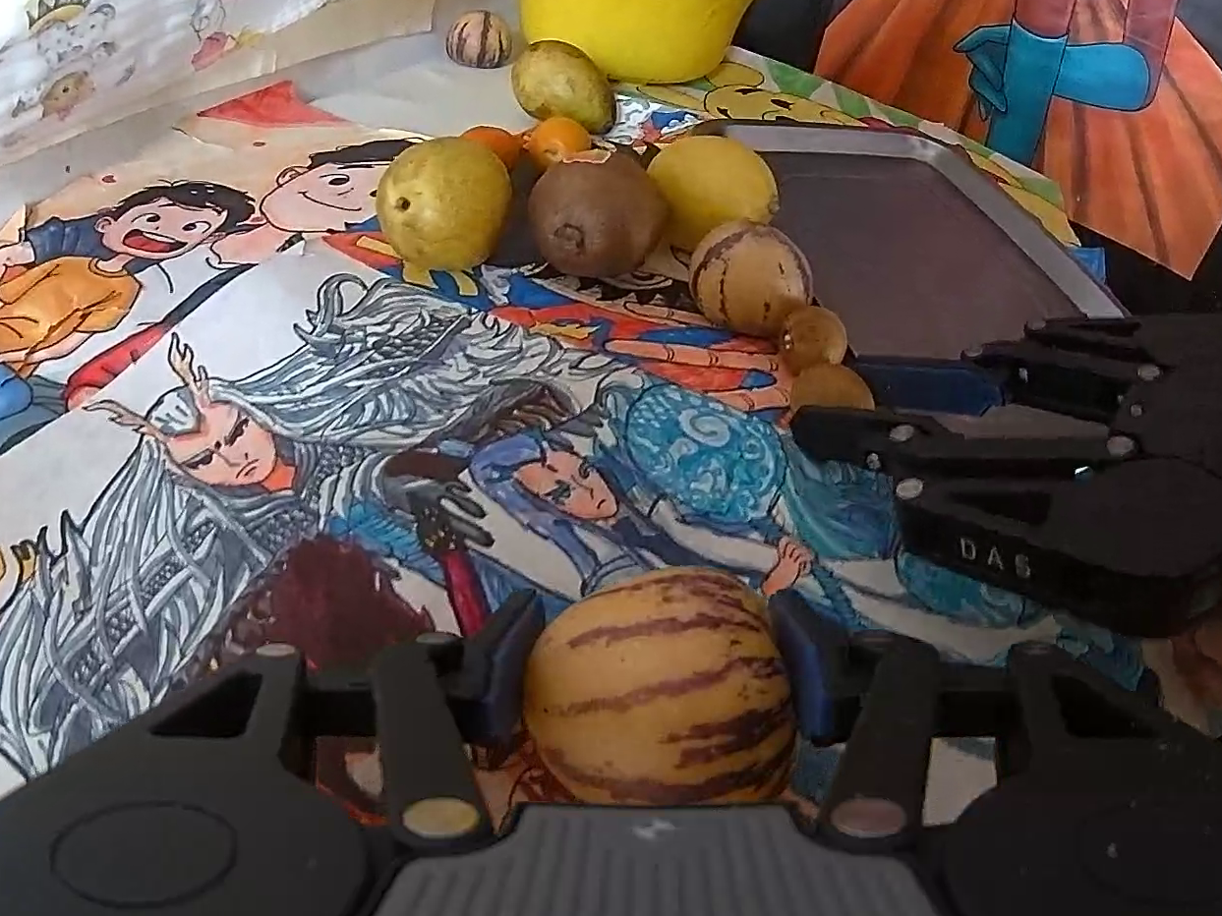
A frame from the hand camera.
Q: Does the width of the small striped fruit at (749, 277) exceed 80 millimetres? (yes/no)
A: No
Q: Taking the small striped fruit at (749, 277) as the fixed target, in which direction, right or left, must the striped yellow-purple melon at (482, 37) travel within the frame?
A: right
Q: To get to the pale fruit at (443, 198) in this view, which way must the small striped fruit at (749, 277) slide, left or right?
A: left
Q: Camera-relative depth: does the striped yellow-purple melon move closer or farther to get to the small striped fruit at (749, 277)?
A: closer
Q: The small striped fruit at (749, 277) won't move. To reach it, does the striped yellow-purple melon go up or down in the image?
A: down
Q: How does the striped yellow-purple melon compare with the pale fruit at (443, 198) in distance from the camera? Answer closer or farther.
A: farther
